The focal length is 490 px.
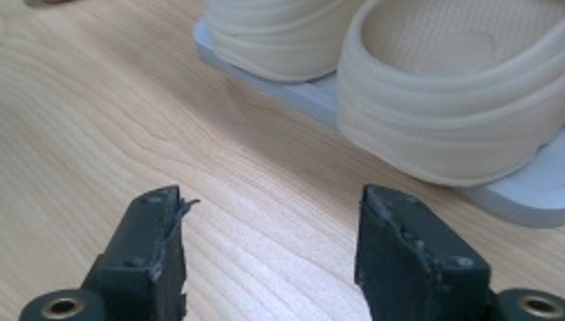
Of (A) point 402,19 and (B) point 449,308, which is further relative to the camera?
(A) point 402,19

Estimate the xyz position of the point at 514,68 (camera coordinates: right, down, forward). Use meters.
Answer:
(0.078, -0.031, 0.177)

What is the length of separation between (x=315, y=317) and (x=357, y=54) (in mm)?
104

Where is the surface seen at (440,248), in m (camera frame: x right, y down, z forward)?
(0.025, 0.014, 0.080)

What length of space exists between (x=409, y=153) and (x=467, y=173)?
2.5cm

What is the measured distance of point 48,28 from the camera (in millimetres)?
382

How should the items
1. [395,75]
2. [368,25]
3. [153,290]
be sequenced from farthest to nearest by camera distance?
[368,25]
[395,75]
[153,290]

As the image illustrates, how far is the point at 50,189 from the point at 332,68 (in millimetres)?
170

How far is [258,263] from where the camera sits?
21.3 cm

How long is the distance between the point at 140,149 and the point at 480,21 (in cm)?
18.2

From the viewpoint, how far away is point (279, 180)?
242 mm

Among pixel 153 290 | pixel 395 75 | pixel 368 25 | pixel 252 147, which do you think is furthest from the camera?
pixel 252 147

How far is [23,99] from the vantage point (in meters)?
0.324

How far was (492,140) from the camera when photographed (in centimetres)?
18.8

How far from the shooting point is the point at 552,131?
0.680 feet

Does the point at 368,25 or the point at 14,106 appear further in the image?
the point at 14,106

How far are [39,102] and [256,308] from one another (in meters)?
0.221

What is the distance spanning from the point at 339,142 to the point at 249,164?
4.7cm

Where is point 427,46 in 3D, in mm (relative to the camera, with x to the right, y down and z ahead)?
(62, -49, 223)

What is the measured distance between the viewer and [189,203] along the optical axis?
241mm

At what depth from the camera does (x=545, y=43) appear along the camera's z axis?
0.590 ft

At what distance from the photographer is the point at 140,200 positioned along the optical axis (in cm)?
10.0
